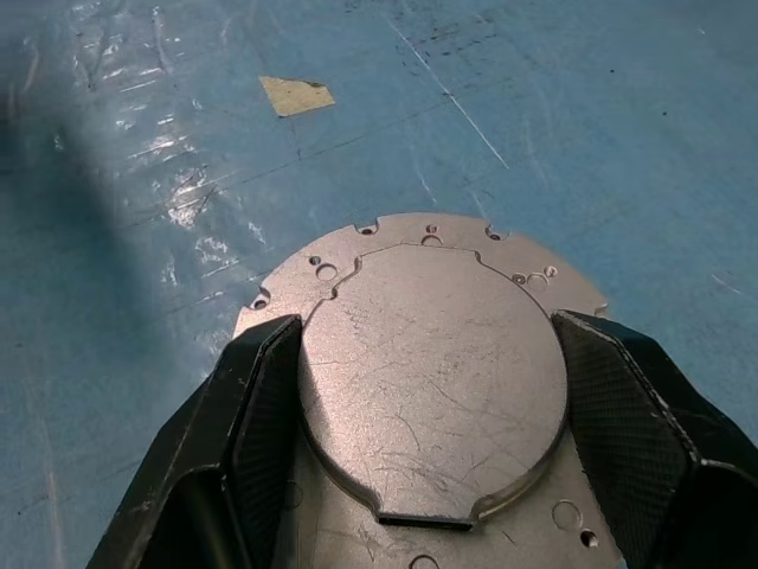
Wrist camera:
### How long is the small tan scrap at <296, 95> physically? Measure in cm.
close to 2.9 centimetres

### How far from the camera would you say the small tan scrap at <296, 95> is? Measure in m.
I'd estimate 0.197 metres.

